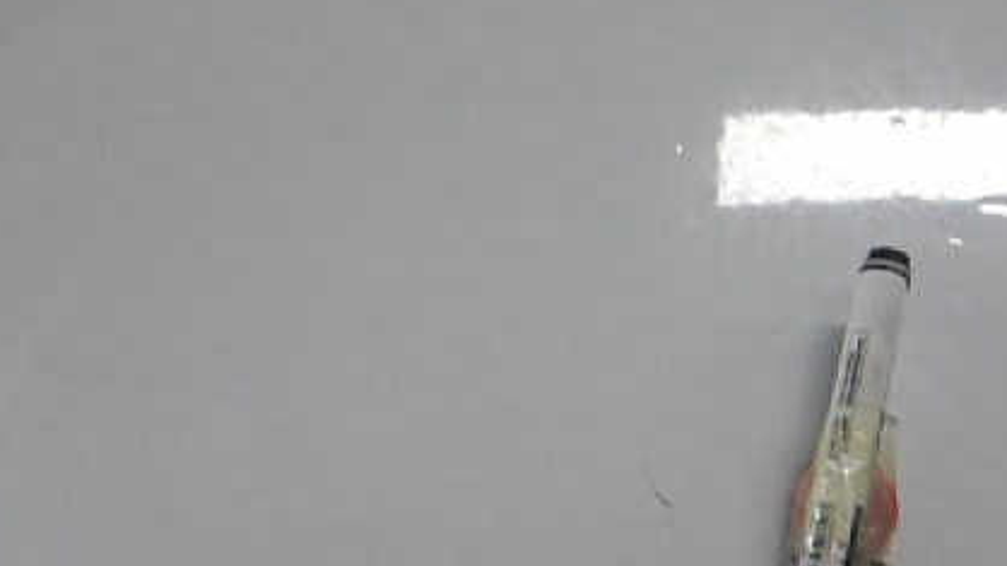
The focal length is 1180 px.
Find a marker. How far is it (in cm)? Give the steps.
Position in the image: (834, 555)
Edges: (809, 479), (876, 486)
Span in the image = √((876 - 809)² + (486 - 479)²) = 67 px
Physical span ≈ 1.9 cm
Depth = focal length × physical span / span in the image = 1180 × 1.9 / 67 = 33.5 cm
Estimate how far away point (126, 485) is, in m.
0.349
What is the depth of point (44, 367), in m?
0.364
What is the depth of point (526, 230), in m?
0.390
